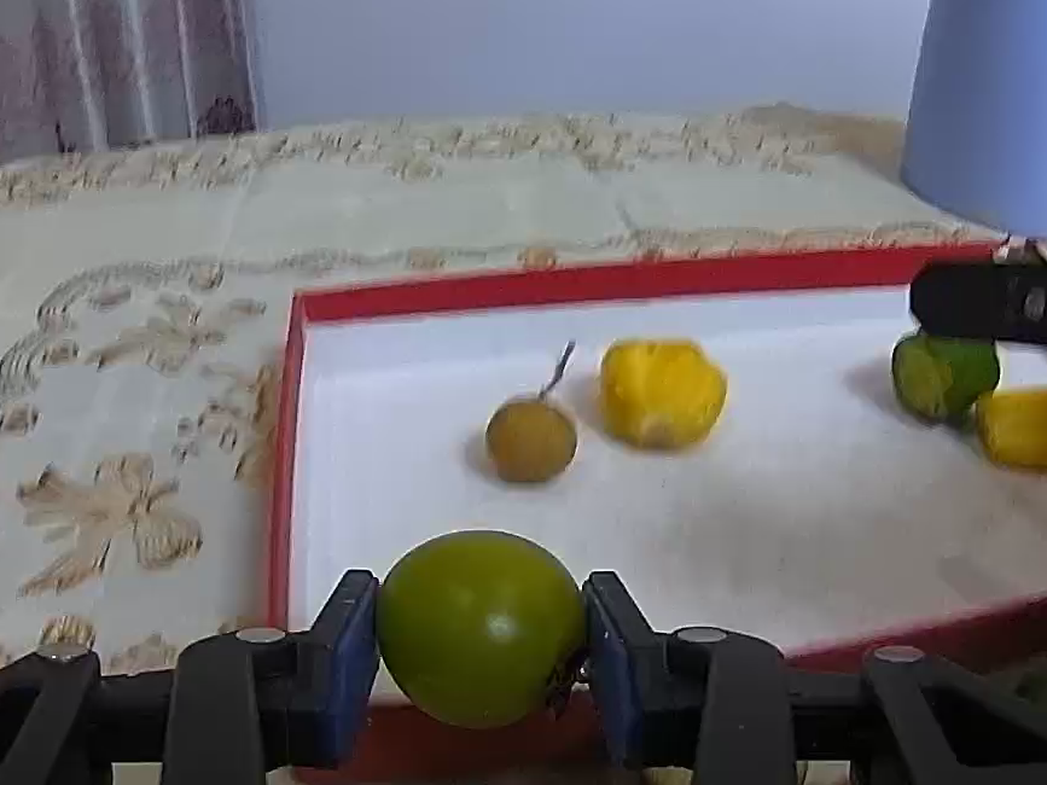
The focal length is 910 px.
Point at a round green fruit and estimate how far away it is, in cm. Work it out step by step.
Pixel: (477, 624)
Edges: (482, 531), (482, 730)
Size in the image = 730 - 531 = 199 px
Real size ≈ 3.0 cm
Depth = focal length · real size / size in the image = 910 · 3.0 / 199 = 13.7 cm
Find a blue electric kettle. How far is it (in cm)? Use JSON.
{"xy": [1033, 45], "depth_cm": 42.9}
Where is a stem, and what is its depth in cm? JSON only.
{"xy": [560, 368], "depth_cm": 33.1}
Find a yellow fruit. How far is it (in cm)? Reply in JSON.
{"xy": [661, 391], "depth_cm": 28.6}
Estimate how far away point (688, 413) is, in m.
0.29
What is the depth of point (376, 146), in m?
0.59
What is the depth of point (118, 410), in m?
0.32
